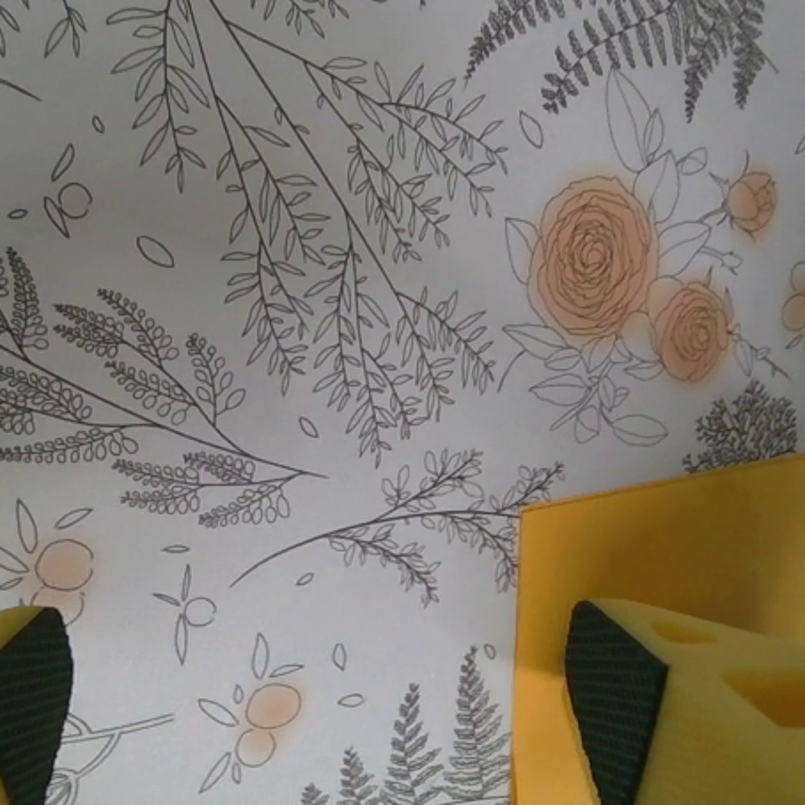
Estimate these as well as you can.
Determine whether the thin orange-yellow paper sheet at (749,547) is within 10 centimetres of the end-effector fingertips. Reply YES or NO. NO
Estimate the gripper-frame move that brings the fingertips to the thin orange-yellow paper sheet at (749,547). right 13.4 centimetres, then down 6.6 centimetres, then forward 9.7 centimetres
